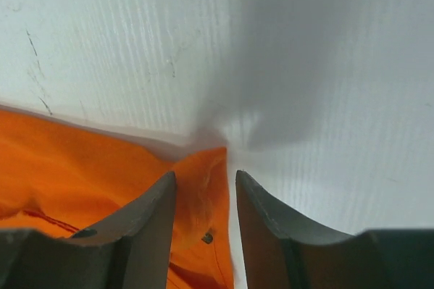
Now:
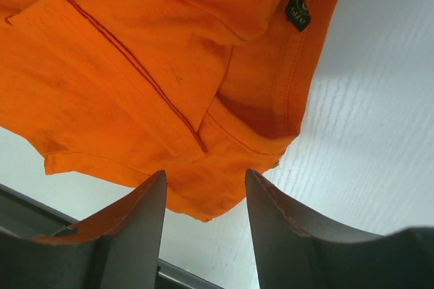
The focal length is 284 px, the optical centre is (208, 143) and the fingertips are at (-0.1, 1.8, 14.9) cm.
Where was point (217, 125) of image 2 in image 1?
[176, 286]
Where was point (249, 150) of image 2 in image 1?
out of view
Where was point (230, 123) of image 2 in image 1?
[183, 286]
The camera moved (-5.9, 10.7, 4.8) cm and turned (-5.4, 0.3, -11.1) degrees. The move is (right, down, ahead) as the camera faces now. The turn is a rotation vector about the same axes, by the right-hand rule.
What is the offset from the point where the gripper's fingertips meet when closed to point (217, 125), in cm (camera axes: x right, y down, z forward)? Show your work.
In image 1: (176, 286)
Lens distortion: small
Without the rotation = (176, 286) rotated by (5.4, -0.3, 11.1) degrees = (152, 246)
Disparity in y = 246 - 125 = 121 px
Pixels from centre = 246 - 143 = 103 px
Depth = (focal length * move down - pixels from centre * move ahead) / disparity = (284 * 10.7 - 103 * 4.8) / 121 = (3038.8 - 494.4) / 121 = 2544.4 / 121 = 21.0 cm
Right of the camera = (x - centre x) * depth / focal length = (217 - 208) * 21.0 / 284 = 0.7 cm
Down from the camera = (y - centre y) * depth / focal length = (125 - 143) * 21.0 / 284 = -1.3 cm
From the fingertips = (right, down, depth) - fingertips = (0.7, -1.3, 21.0) - (-0.1, 1.8, 14.9) = (0.8, -3.1, 6.1) cm
Between the fingers? no
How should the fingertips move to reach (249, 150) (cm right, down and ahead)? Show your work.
In image 1: out of view, so can't triangulate
Estimated depth ≈ 20.1 cm
Right of the camera = (x - centre x) * depth / focal length = (249 - 208) * 20.1 / 284 = 2.9 cm
Down from the camera = (y - centre y) * depth / focal length = (150 - 143) * 20.1 / 284 = 0.5 cm
From the fingertips = (right, down, depth) - fingertips = (2.9, 0.5, 20.1) - (-0.1, 1.8, 14.9) = (3.0, -1.3, 5.2) cm
Between the fingers? no
